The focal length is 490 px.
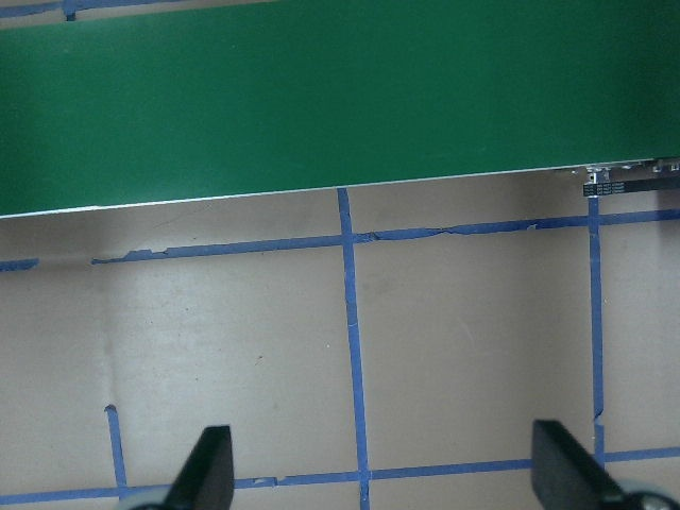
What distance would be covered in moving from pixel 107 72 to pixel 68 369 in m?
0.289

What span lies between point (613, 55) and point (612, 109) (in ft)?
0.140

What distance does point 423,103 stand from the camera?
392mm

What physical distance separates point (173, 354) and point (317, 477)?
0.190 metres

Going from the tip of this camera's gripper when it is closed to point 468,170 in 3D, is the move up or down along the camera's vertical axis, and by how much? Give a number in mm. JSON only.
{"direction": "up", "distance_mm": 126}

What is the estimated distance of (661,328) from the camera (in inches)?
18.97

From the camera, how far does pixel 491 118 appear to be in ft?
1.290

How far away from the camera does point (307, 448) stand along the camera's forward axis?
49.3 centimetres

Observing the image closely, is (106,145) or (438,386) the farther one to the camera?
(438,386)

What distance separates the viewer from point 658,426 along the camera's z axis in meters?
0.491

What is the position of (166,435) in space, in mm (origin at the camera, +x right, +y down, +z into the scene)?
(-180, 184, 492)

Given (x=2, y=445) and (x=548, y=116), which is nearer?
(x=548, y=116)

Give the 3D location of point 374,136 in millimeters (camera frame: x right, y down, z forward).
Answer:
(23, -92, 394)

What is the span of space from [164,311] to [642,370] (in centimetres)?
47.6

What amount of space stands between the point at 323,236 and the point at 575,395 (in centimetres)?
29.6

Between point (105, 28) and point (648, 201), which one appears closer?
point (105, 28)

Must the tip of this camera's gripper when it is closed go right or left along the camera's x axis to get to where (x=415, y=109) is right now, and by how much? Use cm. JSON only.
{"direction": "right", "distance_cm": 4.5}

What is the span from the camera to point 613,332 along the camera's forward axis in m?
0.482

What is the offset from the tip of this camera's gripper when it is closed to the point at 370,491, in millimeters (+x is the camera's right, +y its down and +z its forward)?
(14, 183, 338)

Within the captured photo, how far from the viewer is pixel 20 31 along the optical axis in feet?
1.280

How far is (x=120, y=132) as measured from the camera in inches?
15.54

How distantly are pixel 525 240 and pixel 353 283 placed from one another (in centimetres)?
17.1

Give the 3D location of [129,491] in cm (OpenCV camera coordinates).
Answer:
(-22.1, 24.4, 49.7)

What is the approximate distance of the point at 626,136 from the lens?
0.395 metres

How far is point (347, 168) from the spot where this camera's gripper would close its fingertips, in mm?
268
